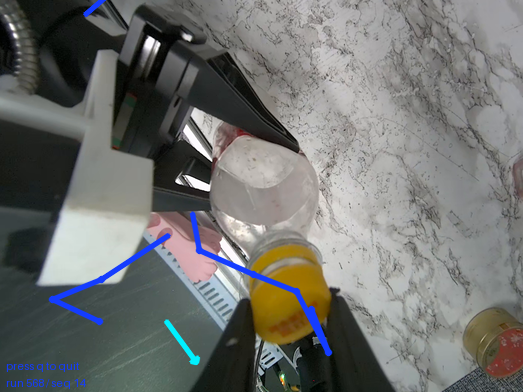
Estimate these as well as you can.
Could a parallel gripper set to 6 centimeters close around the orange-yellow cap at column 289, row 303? Yes.
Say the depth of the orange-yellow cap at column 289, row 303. Looks like 7.8 centimeters.
